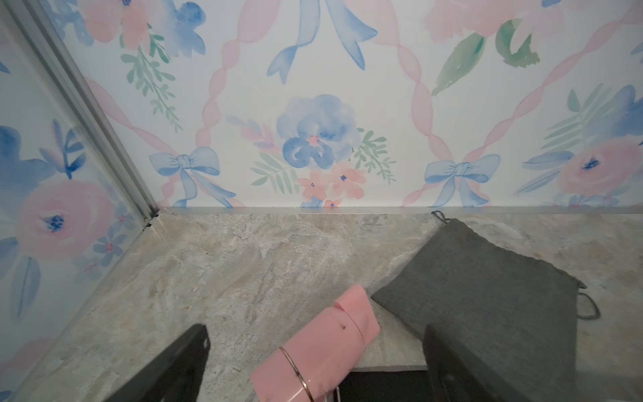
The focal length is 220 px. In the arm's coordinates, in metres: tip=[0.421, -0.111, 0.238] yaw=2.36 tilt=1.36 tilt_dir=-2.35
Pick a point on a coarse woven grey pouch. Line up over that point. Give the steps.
Coarse woven grey pouch: pixel (494, 296)
Spot straight below the gripper: below the image
Error right in the image ≈ 0.257 m
Error up in the image ≈ 0.134 m
Image right, in the arm's axes = (cos(yaw), sin(yaw)) = (cos(2.36), sin(2.36)) = (-0.710, 0.704)
Image up, in the arm's axes = (-sin(yaw), cos(yaw)) = (-0.704, -0.710)
Move = error right × image right + error up × image up = 0.257 × (-0.710, 0.704) + 0.134 × (-0.704, -0.710) = (-0.277, 0.086) m
Goal = tip + move = (0.421, -0.111) + (-0.277, 0.086) = (0.144, -0.025) m
Length of the move = √((-0.277)² + 0.086²) = 0.290 m
Already lined up (within 0.02 m)? 0.290 ≥ 0.02, so no
